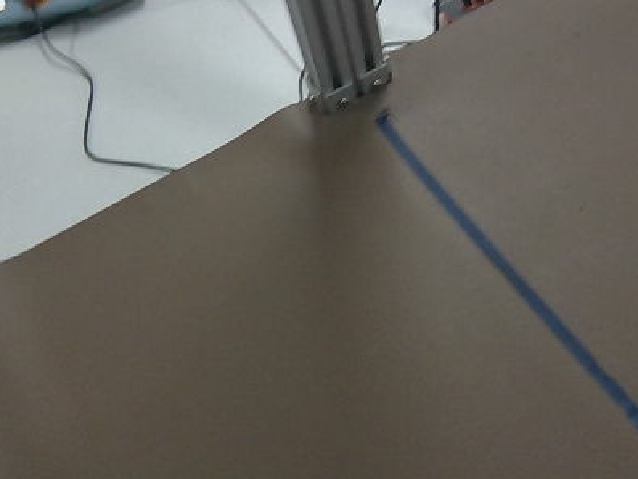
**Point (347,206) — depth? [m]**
0.568 meters

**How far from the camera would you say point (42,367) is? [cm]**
54.8 centimeters

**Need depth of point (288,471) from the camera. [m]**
0.478 meters

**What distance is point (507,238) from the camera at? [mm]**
529 millimeters

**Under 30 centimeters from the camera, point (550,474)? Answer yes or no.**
no

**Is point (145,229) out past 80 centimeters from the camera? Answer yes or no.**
no

